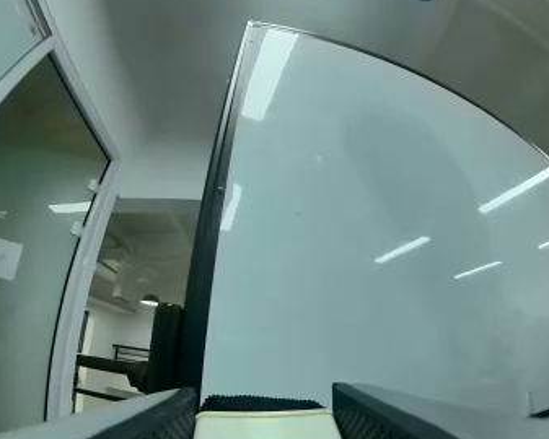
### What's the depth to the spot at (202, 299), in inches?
7.0

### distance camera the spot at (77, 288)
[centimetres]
114.2

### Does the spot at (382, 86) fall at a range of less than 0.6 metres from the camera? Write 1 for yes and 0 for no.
1

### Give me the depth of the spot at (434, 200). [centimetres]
30.3

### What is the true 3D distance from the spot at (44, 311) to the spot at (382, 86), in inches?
66.3

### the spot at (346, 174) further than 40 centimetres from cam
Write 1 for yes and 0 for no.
0

